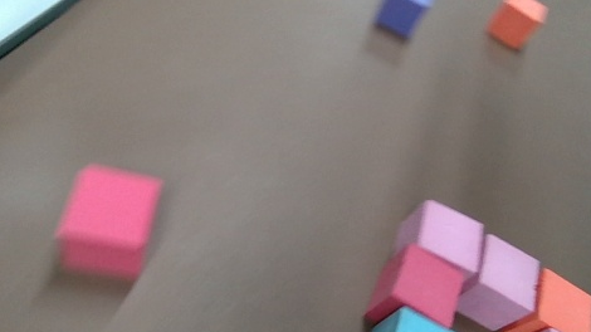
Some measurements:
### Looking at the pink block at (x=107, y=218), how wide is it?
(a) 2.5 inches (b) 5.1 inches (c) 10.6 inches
(a) 2.5 inches

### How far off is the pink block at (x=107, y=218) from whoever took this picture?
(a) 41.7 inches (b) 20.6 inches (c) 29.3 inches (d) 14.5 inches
(d) 14.5 inches

